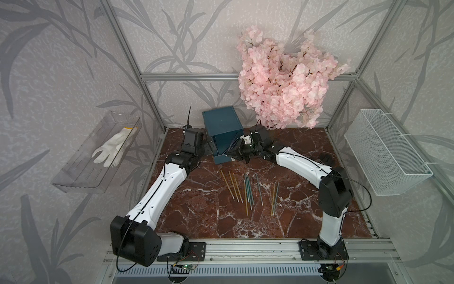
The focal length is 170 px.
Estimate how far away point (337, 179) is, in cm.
53.7
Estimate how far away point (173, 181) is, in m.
0.50
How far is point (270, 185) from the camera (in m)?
0.95
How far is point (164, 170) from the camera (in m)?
0.51
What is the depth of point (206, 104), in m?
1.13
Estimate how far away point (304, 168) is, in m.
0.55
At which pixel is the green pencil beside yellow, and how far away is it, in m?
(273, 211), 0.860 m
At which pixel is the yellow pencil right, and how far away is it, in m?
(275, 183), 0.960 m
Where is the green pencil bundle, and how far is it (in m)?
(249, 187), 0.937 m
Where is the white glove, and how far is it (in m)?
(113, 149), 0.690 m
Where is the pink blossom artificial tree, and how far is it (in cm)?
(282, 91), 63.5 cm
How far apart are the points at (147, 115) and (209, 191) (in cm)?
61.5
